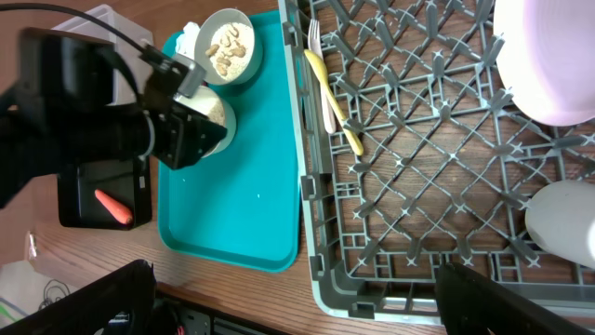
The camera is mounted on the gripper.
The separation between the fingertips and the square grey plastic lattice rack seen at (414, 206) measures 29.5 centimeters.
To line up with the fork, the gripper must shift right.
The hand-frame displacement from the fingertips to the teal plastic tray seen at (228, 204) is 11.9 centimeters left, 20.9 centimeters down and 38.0 centimeters forward.
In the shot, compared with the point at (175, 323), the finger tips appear higher.
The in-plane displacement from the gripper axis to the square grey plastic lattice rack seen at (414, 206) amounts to 13.9 centimeters right and 11.9 centimeters down.
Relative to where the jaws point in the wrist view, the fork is 4.8 centimeters up.
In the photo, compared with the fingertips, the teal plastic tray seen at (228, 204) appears higher.
